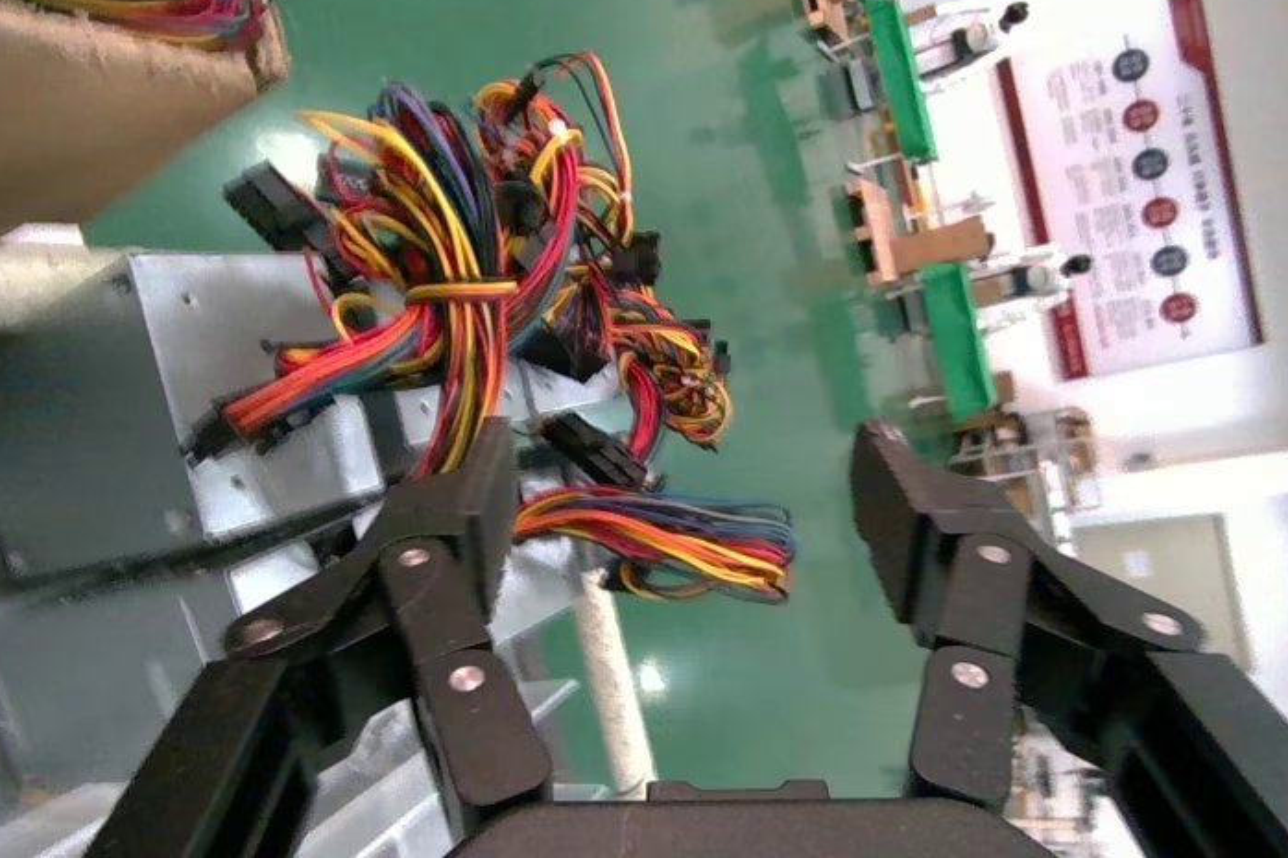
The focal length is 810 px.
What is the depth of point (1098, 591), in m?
0.10
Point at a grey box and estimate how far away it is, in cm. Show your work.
Pixel: (87, 392)
Edge pixels: (121, 262), (202, 544)
Size in pixels = sqrt((202 - 121)**2 + (544 - 262)**2) = 293 px
Real size ~ 8.2 cm
Depth = focal length * real size / size in pixels = 810 * 8.2 / 293 = 22.7 cm
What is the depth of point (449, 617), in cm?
9.8
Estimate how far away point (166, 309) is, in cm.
22.3
